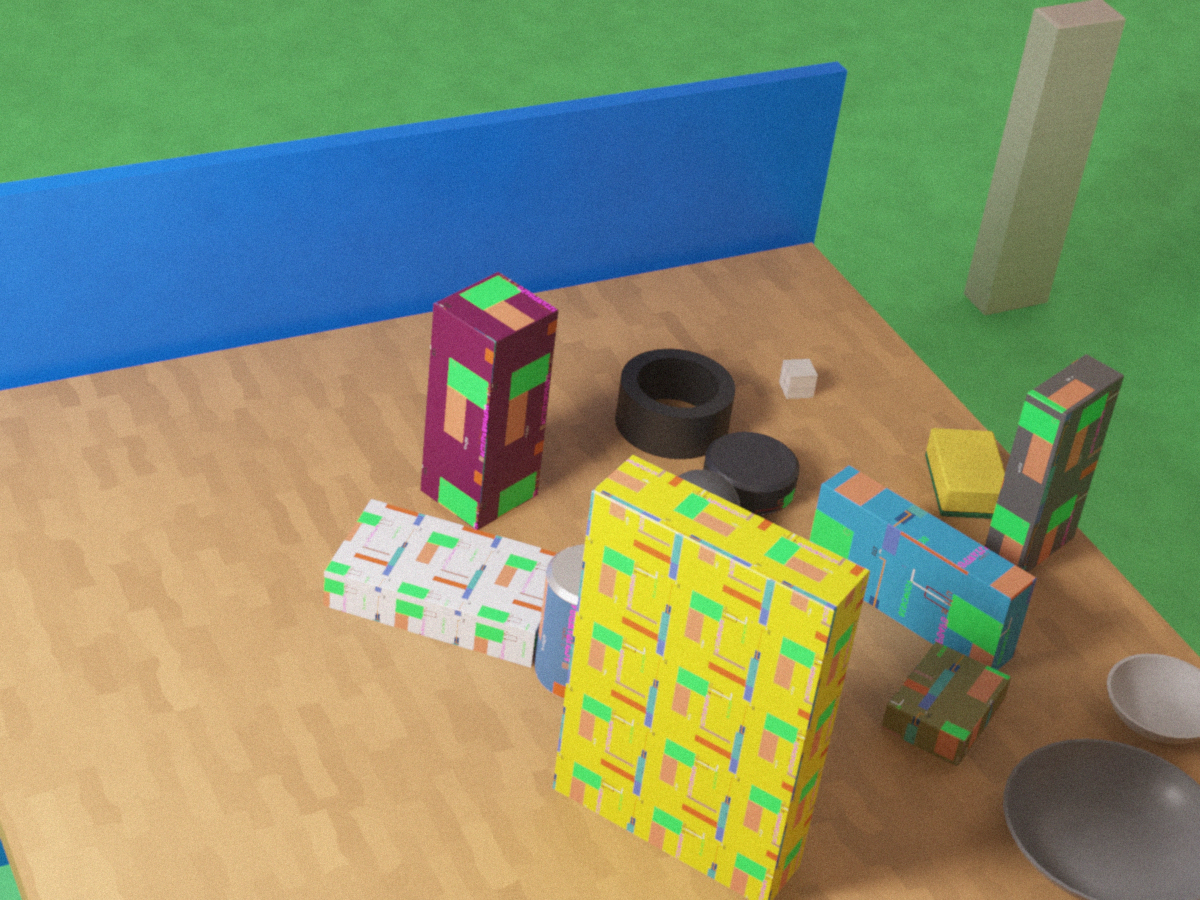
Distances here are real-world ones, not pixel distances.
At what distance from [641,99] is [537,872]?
83.4cm

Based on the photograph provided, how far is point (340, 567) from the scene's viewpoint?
181.5cm

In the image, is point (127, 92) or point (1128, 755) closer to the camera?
point (1128, 755)

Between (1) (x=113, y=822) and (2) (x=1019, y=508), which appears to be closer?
(1) (x=113, y=822)

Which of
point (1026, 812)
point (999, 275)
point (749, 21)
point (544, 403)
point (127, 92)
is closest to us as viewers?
point (1026, 812)

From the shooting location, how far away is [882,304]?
3439mm

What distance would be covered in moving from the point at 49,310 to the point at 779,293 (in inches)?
28.67

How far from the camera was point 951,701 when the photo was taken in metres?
1.78

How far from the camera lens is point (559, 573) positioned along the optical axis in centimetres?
173.0

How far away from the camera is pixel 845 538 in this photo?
1.89 meters

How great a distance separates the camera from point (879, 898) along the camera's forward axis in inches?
64.97

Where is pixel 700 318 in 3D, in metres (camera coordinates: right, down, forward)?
(0.100, -0.131, 2.219)

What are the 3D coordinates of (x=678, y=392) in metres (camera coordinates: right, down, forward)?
(0.074, -0.054, 2.103)

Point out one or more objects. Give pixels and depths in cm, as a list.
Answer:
- sponge [965, 472]: 201.3 cm

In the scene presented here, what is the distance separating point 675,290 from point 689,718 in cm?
76.3

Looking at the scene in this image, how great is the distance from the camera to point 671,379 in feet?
6.87

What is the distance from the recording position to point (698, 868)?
1651 mm

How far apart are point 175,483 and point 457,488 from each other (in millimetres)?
246
